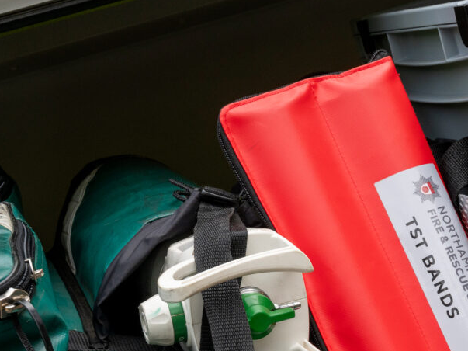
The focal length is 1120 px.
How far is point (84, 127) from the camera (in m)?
1.274
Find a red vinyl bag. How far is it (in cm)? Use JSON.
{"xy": [378, 255], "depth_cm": 92.7}
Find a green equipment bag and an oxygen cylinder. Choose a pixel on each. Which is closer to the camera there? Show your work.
Green equipment bag: pixel (120, 231), depth ≈ 96.0 cm
Oxygen cylinder: pixel (259, 305), depth ≈ 82.8 cm
Depths: 82.8 < 96.0
Closer to the camera: oxygen cylinder
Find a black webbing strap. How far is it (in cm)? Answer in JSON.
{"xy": [235, 342], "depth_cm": 79.8}
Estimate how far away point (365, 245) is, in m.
0.927
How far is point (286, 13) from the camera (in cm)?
130.6
